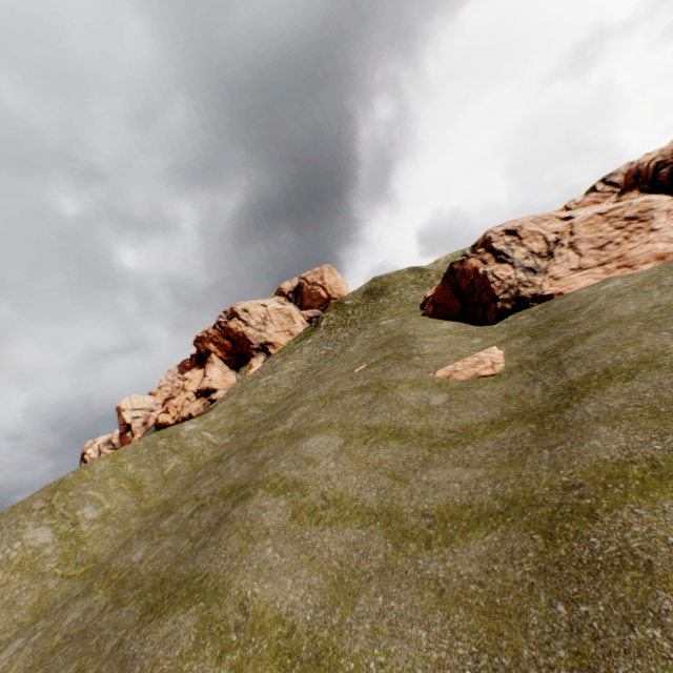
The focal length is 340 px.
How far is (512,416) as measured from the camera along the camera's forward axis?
30.2 feet

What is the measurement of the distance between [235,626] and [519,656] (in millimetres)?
5128

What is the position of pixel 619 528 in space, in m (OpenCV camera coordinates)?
(3.91, 2.65, 4.64)

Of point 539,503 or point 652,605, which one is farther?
point 539,503

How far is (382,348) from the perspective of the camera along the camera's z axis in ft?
71.1

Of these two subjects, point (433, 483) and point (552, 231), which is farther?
point (552, 231)

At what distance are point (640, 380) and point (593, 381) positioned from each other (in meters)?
0.95

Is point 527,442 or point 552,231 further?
point 552,231

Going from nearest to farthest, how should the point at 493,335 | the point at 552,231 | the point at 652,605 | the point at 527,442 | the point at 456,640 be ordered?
the point at 652,605 → the point at 456,640 → the point at 527,442 → the point at 493,335 → the point at 552,231

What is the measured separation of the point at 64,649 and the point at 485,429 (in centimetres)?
1314

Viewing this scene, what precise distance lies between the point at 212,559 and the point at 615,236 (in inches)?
857

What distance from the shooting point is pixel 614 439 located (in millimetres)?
6098

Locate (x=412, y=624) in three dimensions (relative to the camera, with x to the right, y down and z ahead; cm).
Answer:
(123, 462, 541)

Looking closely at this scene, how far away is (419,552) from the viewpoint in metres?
6.68

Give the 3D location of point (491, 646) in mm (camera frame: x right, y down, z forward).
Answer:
(2080, 4152, 4512)

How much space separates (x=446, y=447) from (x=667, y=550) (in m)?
5.67

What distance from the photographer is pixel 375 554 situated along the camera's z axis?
7145mm

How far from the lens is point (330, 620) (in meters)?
6.11

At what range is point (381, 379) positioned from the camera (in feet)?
52.9

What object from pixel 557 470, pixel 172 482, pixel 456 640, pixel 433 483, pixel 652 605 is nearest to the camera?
pixel 652 605

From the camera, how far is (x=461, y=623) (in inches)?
198

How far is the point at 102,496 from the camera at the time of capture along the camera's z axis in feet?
58.2

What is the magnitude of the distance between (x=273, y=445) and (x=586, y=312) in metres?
13.4
